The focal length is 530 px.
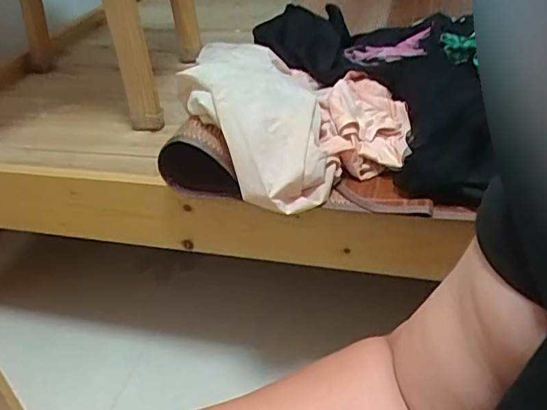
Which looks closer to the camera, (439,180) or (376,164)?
(439,180)

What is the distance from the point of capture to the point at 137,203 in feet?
2.89

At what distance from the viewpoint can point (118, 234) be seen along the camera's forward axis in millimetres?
910

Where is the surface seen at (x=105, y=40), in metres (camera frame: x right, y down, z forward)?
(-0.444, -0.436, 1.401)

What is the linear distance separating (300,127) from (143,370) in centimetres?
60.2

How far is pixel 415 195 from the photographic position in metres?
0.70

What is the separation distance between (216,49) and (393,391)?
0.69 m

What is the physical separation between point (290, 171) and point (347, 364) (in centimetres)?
40.9

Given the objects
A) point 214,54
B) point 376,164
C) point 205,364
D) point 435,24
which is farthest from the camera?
point 205,364

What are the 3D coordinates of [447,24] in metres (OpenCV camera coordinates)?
(0.316, -0.328, 0.971)

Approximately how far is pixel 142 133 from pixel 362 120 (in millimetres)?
445

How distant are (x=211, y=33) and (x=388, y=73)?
2.498 ft

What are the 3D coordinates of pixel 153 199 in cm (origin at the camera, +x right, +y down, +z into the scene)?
(-19.7, -0.8, 86.9)

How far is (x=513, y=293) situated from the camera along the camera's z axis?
0.27m

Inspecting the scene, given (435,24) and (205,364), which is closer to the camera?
(435,24)

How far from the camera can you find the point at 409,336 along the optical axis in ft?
1.14

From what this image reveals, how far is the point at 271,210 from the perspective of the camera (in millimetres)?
735

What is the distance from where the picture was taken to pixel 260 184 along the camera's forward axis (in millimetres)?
723

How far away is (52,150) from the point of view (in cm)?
99.6

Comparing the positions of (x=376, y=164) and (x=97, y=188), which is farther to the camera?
(x=97, y=188)

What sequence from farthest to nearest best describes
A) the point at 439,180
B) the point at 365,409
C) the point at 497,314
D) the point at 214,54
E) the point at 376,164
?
1. the point at 214,54
2. the point at 376,164
3. the point at 439,180
4. the point at 365,409
5. the point at 497,314

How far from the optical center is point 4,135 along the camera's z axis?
1.02 metres

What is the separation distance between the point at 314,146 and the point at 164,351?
0.58 m
